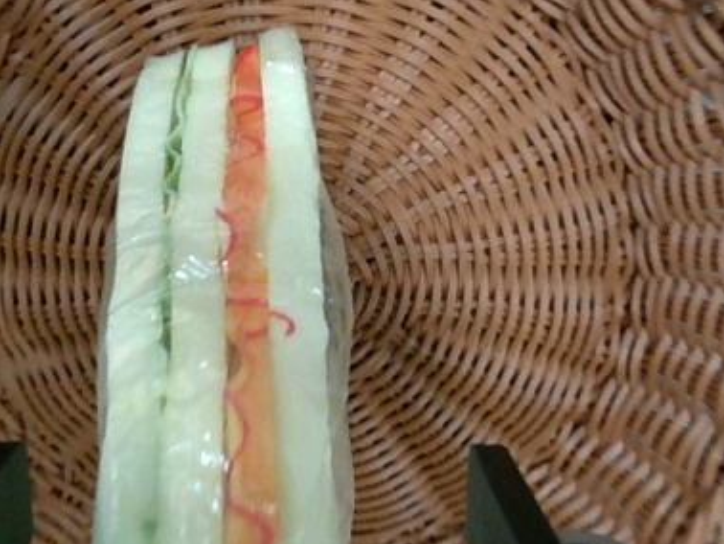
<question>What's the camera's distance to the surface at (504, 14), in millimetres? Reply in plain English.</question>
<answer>The surface at (504, 14) is at a depth of 221 millimetres.</answer>
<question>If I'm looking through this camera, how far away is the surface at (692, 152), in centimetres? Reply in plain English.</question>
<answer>From the viewpoint of this photo, the surface at (692, 152) is 21.2 centimetres away.</answer>
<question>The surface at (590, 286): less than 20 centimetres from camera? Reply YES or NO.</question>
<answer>NO</answer>
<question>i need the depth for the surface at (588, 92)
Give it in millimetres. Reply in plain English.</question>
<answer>The depth of the surface at (588, 92) is 228 millimetres.</answer>
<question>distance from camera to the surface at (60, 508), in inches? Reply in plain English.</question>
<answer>From the viewpoint of this photo, the surface at (60, 508) is 9.9 inches away.</answer>
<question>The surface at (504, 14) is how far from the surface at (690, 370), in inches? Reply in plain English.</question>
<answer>The Euclidean distance from the surface at (690, 370) to the surface at (504, 14) measures 4.7 inches.</answer>
